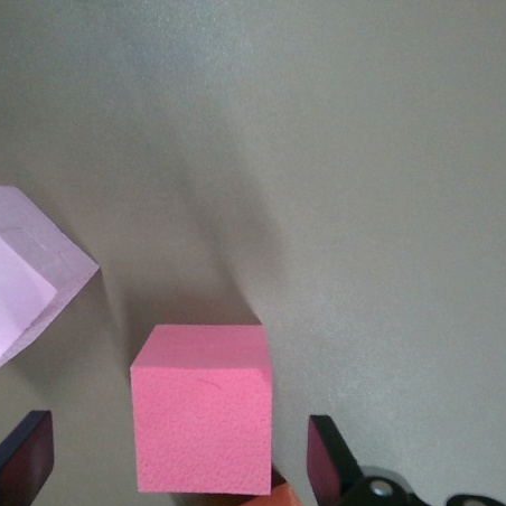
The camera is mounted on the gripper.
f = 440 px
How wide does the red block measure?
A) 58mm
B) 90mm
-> A) 58mm
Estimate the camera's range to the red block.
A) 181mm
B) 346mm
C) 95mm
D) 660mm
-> A) 181mm
